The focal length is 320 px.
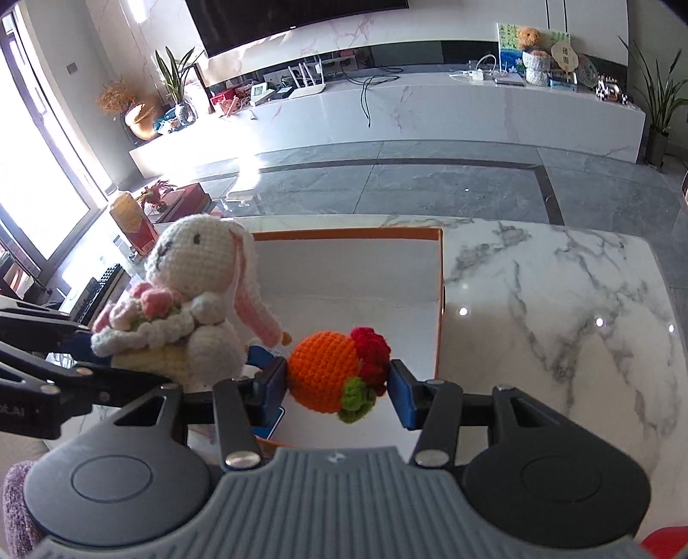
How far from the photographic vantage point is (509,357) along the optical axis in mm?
314

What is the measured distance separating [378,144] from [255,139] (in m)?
0.759

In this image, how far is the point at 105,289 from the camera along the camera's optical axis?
0.573 meters

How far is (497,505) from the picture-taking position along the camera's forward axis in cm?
4.0

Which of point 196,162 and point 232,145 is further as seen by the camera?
point 196,162

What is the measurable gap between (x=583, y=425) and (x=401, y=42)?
5.979 feet

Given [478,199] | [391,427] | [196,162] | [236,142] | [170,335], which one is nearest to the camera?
[170,335]

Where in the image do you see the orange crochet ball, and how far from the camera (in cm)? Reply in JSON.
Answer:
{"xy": [331, 370], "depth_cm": 12.9}

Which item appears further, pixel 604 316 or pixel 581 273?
pixel 581 273

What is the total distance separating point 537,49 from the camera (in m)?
0.990

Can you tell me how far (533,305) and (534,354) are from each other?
0.067 m

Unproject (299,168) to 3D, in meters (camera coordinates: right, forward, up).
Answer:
(-0.204, 1.586, 0.635)

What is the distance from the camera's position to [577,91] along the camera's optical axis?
3.316ft

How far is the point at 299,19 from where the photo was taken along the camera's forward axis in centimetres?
123.3

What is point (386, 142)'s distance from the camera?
5.055 ft

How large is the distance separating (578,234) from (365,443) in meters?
0.427

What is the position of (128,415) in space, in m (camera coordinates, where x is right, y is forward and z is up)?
(-0.053, 0.064, -0.031)

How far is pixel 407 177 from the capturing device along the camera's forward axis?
130.0 centimetres
